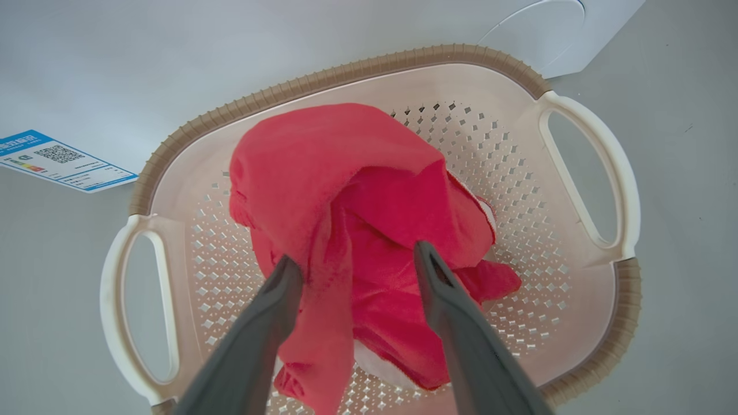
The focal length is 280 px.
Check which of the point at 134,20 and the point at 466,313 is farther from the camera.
point at 134,20
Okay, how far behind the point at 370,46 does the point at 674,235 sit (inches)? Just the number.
2.7
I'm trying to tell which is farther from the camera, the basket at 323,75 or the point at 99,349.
point at 99,349
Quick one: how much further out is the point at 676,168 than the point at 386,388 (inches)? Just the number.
4.2
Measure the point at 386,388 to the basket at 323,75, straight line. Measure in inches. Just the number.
8.5
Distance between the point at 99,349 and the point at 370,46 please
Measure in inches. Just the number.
15.6
